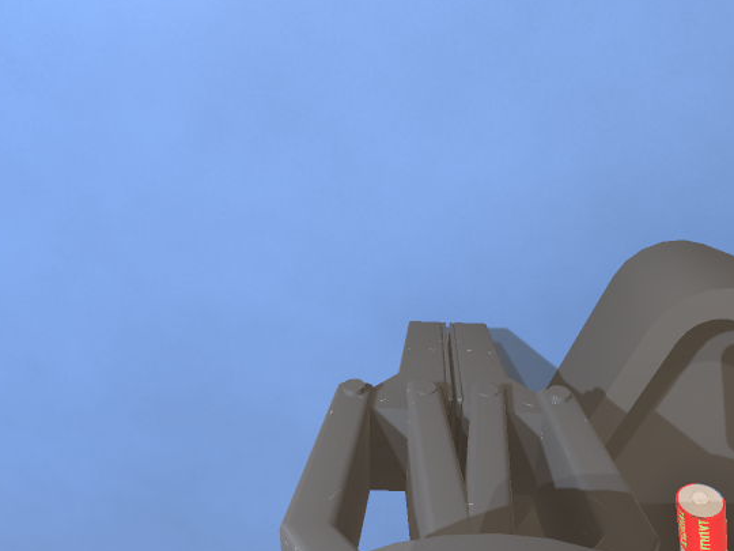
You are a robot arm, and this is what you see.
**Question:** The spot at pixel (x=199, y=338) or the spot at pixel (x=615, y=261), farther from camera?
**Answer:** spot at pixel (x=199, y=338)

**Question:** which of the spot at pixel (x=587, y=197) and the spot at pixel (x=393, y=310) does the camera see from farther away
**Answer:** spot at pixel (x=393, y=310)

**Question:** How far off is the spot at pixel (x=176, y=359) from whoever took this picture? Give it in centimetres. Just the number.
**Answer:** 18.2

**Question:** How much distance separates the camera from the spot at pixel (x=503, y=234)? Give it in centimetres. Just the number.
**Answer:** 15.1

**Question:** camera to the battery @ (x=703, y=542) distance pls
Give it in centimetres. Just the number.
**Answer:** 17.0

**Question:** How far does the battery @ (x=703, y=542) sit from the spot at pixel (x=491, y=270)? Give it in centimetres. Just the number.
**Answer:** 11.4

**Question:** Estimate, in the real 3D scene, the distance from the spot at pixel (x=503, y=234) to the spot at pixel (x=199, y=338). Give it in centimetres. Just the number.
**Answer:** 9.8

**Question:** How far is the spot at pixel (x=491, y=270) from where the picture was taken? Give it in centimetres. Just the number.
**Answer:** 15.6

